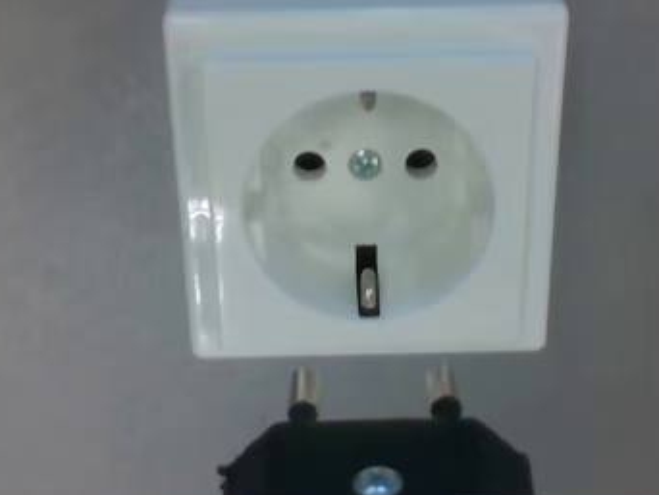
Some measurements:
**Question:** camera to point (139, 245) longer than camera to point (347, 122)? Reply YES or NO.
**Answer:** YES

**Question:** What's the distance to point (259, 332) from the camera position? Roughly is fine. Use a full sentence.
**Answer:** Point (259, 332) sits 194 millimeters from the camera.

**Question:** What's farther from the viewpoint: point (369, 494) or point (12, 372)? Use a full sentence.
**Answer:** Looking at point (369, 494) and point (12, 372), the one further back is point (12, 372).

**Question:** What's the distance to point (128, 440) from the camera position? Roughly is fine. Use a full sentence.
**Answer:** The camera depth at point (128, 440) is 266 millimeters.

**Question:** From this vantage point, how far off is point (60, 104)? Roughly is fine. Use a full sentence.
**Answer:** Relative to the camera, point (60, 104) sits at a depth of 228 millimeters.

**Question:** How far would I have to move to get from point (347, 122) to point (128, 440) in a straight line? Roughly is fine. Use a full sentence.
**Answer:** Going straight from point (347, 122) to point (128, 440) covers 111 millimeters.

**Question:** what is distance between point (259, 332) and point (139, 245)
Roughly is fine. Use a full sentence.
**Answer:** The distance of point (259, 332) from point (139, 245) is about 58 millimeters.

